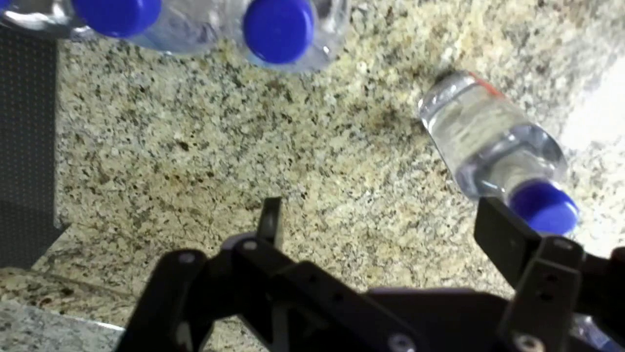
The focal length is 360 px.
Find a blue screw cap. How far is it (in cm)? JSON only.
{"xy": [279, 20], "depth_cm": 14.4}
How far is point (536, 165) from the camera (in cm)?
21.7
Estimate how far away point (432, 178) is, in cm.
39.4
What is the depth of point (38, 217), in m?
0.998
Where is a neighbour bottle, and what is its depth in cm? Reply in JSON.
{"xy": [170, 26], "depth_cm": 17.7}
